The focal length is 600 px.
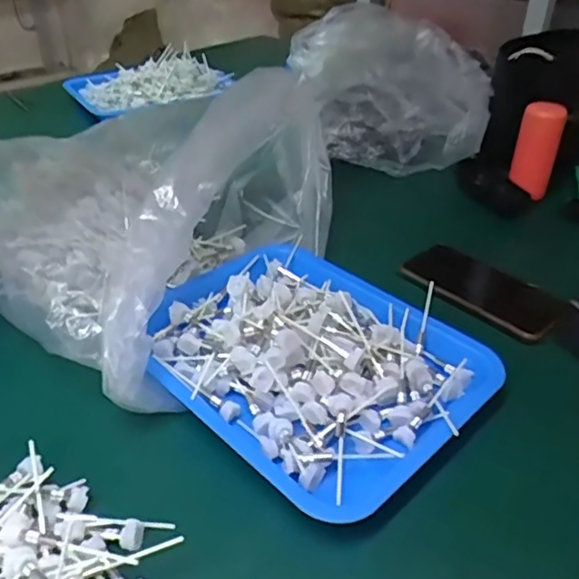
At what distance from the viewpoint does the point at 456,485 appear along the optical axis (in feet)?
1.445

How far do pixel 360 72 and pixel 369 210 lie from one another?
0.196 meters

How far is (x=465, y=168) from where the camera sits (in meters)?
0.846

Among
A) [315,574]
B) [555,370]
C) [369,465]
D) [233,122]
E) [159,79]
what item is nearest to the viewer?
[315,574]

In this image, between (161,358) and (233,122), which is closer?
(161,358)

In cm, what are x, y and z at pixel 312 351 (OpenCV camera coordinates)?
(1.8, 5.0, 47.6)

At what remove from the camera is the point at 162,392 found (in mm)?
465

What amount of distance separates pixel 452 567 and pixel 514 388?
0.614 ft

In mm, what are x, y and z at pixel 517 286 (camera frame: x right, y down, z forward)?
(245, -3, 640)

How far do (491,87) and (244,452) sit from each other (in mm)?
667

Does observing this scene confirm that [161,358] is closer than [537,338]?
Yes

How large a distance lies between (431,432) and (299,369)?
0.372 feet

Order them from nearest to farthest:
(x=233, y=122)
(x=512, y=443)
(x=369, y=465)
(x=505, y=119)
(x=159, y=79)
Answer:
(x=369, y=465)
(x=512, y=443)
(x=233, y=122)
(x=505, y=119)
(x=159, y=79)

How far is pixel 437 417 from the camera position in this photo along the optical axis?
46.4cm

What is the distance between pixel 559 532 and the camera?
416 millimetres

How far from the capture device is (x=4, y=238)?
60.1 cm

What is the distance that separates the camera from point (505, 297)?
0.667 m

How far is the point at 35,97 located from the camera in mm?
1100

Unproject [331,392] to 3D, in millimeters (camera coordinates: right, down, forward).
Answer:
(32, 79, 457)

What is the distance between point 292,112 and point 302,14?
1.878m

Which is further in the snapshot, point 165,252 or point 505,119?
point 505,119

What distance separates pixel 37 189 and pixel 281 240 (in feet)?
0.877

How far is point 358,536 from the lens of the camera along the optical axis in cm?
39.8
